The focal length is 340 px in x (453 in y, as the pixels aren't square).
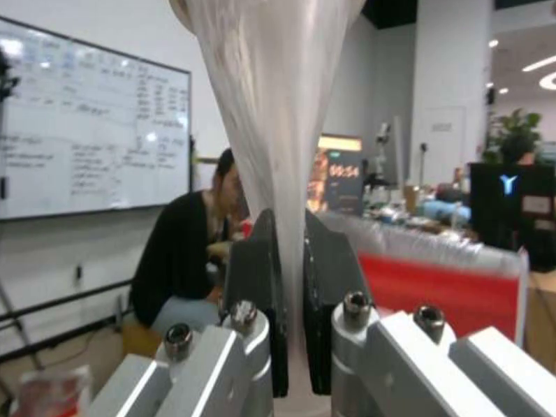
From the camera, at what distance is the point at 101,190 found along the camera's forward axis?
2.316 m

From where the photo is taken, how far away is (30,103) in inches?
75.17

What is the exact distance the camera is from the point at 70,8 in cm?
216.2

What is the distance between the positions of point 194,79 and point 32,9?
1275 mm

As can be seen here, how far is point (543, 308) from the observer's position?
1348 mm

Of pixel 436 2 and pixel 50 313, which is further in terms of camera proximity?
pixel 436 2

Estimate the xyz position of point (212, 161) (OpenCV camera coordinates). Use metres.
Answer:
(-0.608, -0.324, 3.121)

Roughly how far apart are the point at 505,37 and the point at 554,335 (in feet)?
15.821

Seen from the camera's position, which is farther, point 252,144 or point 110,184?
point 110,184

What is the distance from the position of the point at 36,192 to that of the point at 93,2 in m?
1.071

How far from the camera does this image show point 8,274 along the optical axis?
6.717 feet

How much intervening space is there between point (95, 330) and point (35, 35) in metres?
1.628

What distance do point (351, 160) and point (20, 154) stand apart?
188.3cm

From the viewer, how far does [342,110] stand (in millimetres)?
5223

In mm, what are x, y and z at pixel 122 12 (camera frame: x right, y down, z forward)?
(-1160, -1098, 2445)

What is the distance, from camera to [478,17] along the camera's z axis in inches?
191.04

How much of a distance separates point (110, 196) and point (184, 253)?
3.398ft

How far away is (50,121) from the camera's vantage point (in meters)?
2.004

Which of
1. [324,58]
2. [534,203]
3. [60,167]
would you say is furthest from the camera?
[60,167]

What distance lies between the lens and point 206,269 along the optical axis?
175.4cm

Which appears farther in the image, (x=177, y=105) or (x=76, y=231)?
(x=177, y=105)

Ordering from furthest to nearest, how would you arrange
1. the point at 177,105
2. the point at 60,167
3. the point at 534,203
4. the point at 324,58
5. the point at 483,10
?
1. the point at 483,10
2. the point at 177,105
3. the point at 60,167
4. the point at 534,203
5. the point at 324,58

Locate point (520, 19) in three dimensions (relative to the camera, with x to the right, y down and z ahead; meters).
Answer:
(3.381, -1.990, 4.928)
